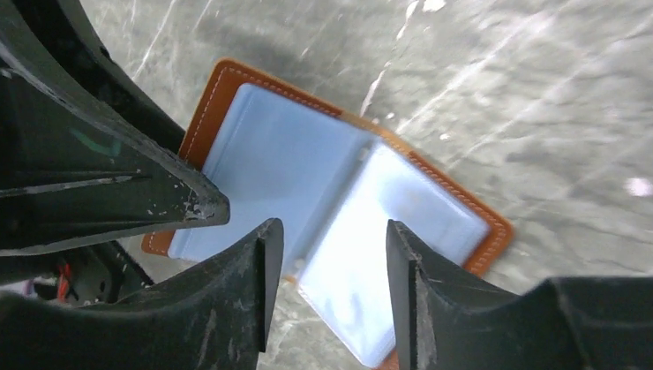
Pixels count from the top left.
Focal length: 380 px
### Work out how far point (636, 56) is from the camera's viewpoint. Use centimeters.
The z-distance from the camera to point (636, 56) is 13.1 cm.

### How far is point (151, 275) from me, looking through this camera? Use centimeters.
The distance from the camera to point (151, 275) is 30.9 cm.

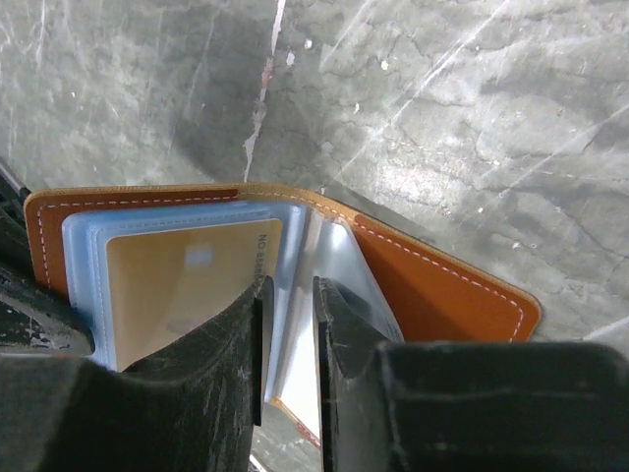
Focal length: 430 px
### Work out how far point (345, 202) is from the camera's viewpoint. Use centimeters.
The z-distance from the camera to point (345, 202) is 14.4 cm.

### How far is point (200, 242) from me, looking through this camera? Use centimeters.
The distance from the camera to point (200, 242) is 13.0 cm.

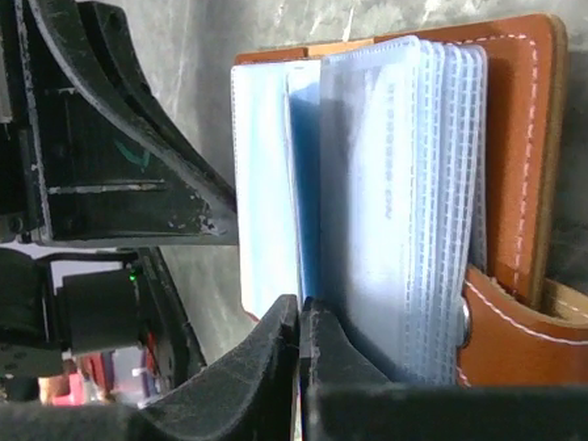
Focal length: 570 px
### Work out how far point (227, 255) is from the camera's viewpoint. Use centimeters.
The z-distance from the camera to point (227, 255) is 27.9 cm.

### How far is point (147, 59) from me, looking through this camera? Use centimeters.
The distance from the camera to point (147, 59) is 41.9 cm.

